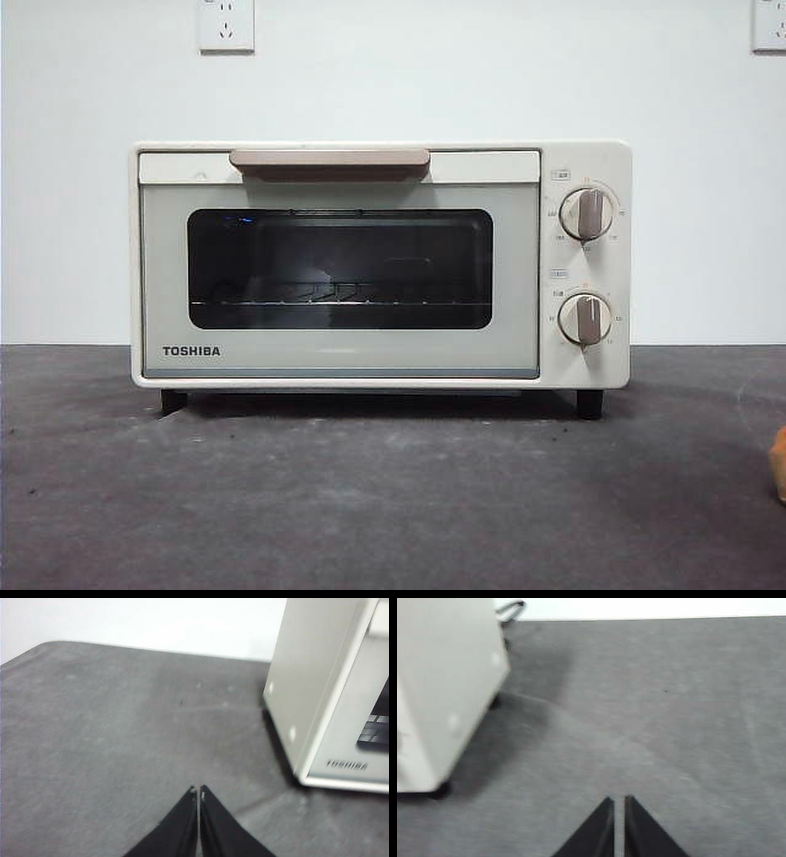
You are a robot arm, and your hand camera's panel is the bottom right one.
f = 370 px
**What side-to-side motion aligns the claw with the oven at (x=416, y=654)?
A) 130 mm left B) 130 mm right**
A)

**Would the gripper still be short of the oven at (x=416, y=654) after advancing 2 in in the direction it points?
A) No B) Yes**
B)

